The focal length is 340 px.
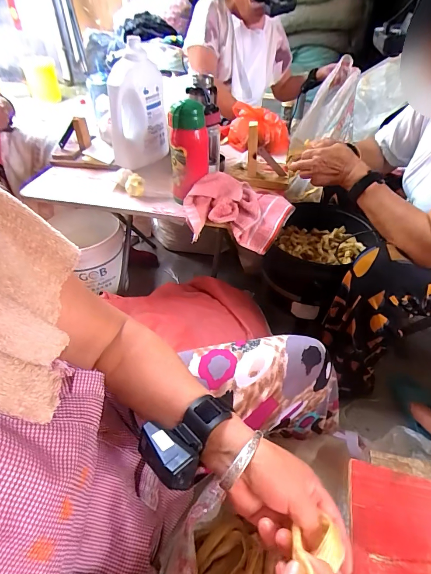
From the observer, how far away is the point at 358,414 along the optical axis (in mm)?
891

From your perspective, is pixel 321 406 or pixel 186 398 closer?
pixel 186 398

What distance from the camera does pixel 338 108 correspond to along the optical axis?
3.959 feet

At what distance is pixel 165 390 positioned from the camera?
1.173 feet

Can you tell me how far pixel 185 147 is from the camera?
69.4cm

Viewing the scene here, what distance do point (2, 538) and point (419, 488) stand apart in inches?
15.70

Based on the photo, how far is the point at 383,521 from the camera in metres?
0.347

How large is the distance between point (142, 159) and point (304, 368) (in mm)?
664

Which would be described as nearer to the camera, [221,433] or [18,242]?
[18,242]

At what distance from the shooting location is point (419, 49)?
6.272 feet

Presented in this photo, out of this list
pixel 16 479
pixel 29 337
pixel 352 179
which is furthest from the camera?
pixel 352 179

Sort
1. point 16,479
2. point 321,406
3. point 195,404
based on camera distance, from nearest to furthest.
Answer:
point 16,479
point 195,404
point 321,406

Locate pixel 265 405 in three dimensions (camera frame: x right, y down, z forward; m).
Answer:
(0.069, 0.165, 0.468)

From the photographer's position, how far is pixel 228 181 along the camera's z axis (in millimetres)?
739

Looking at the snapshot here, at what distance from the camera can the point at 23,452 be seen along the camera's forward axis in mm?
214

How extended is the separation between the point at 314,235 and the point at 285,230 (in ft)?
0.285

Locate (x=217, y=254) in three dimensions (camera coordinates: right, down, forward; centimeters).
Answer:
(0.6, -13.1, 137.1)

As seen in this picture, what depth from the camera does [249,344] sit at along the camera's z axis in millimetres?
512

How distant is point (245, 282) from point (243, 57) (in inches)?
33.97

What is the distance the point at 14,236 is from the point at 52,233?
2.7cm

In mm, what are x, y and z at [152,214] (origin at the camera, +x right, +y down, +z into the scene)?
(-139, -162, 745)

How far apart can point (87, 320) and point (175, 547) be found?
0.270m

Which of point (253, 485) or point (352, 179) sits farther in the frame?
point (352, 179)
